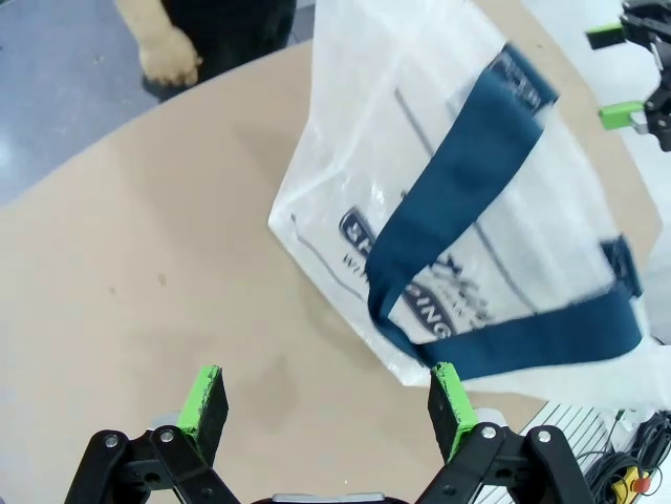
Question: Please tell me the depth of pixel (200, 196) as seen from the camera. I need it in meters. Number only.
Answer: 0.393

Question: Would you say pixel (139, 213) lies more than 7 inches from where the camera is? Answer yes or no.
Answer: Yes

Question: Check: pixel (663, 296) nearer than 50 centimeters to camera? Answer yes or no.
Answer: No

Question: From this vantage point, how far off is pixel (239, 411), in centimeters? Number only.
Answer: 35.9

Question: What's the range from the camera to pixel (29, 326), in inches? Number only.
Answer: 12.7

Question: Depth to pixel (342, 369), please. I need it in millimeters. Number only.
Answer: 388

